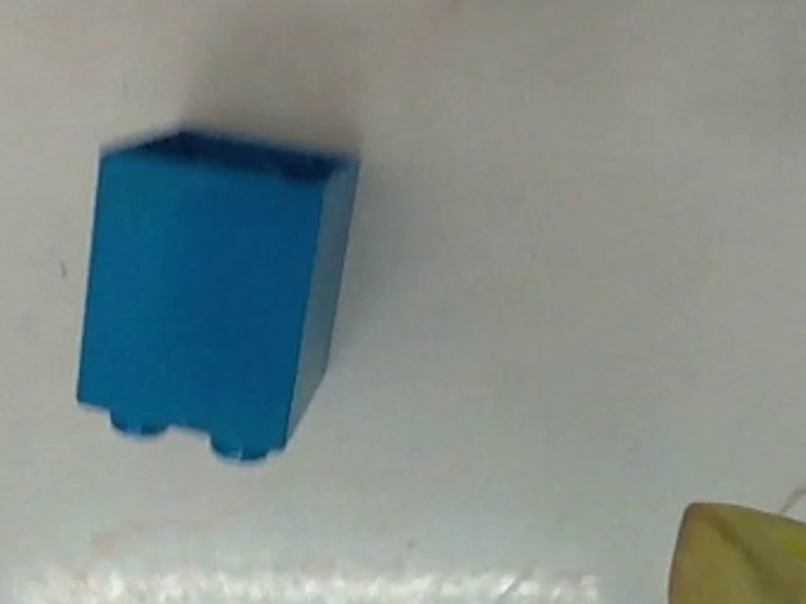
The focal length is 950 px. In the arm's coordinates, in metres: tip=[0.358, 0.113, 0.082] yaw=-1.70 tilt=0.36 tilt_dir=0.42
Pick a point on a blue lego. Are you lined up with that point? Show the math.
Blue lego: at (220, 232)
Spot straight below the gripper: (395, 349)
Gap right in the image ~ -0.020 m
Gap up in the image ~ 0.025 m
Image right, in the arm's axes = (cos(yaw), sin(yaw)) = (cos(-1.70), sin(-1.70)) = (-0.129, -0.992)
Image up, in the arm's axes = (-sin(yaw), cos(yaw)) = (0.992, -0.129)
Move = gap right * image right + gap up * image up = -0.020 * (-0.129, -0.992) + 0.025 * (0.992, -0.129) = (0.027, 0.017) m
Target = tip + move = (0.358, 0.113) + (0.027, 0.017) = (0.385, 0.130) m
Length of the move = sqrt(0.027**2 + 0.017**2) = 0.032 m
Lined up (within 0.02 m)? 0.032 >= 0.02, so no
